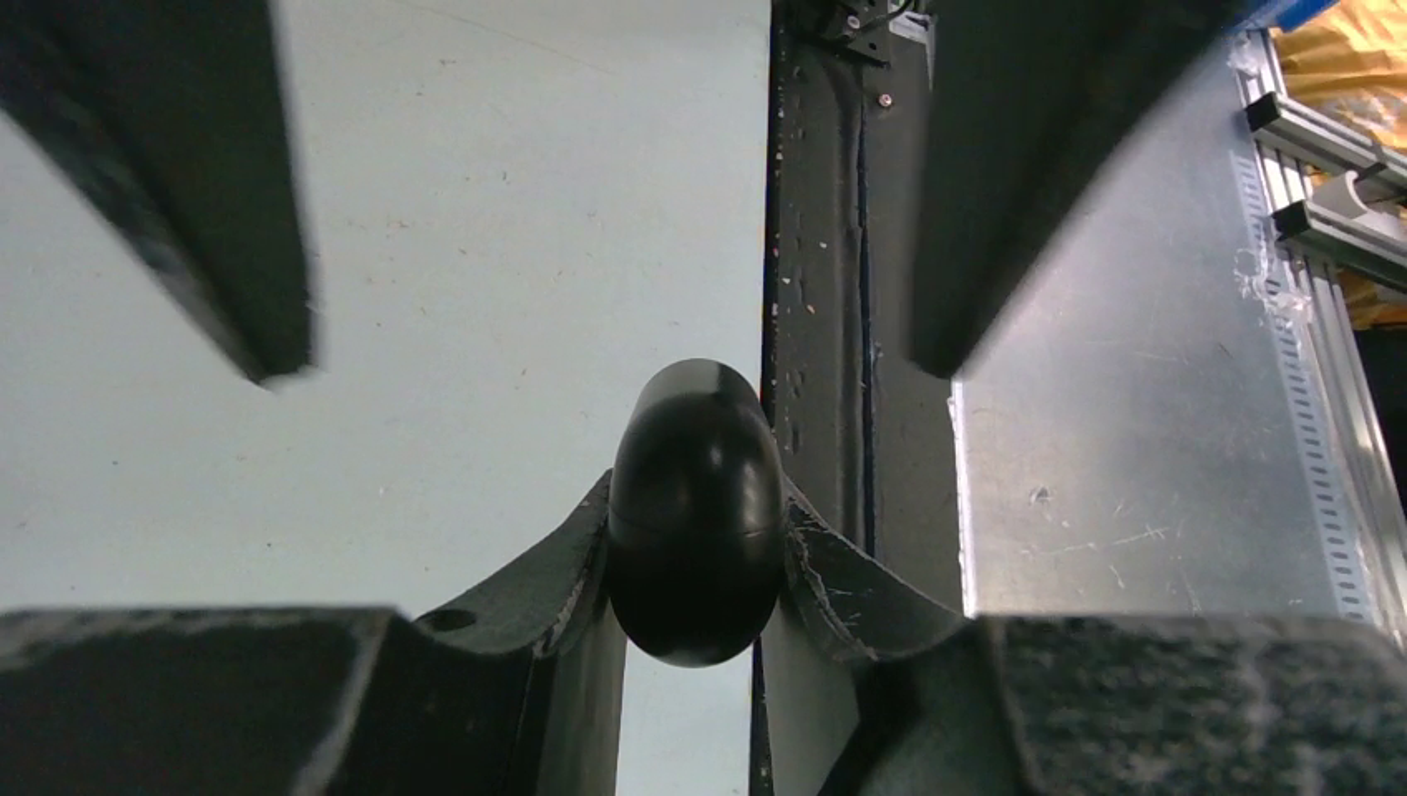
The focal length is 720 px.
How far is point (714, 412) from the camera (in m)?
0.099
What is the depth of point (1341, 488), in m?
0.556
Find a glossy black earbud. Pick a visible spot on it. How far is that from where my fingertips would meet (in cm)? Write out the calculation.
Where the fingertips would meet: pixel (701, 490), depth ≈ 14.9 cm
Glossy black earbud: pixel (696, 480), depth ≈ 9.3 cm
Forward = object depth - fingertip depth = 9.3 - 14.9 = -5.6 cm
Right of the fingertips ≈ 0.0 cm
Down from the fingertips ≈ -0.8 cm
Distance = √(forward² + right² + down²) = √((-5.6)² + 0.0² + (-0.8)²) = 5.7 cm
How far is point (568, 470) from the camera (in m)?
0.327
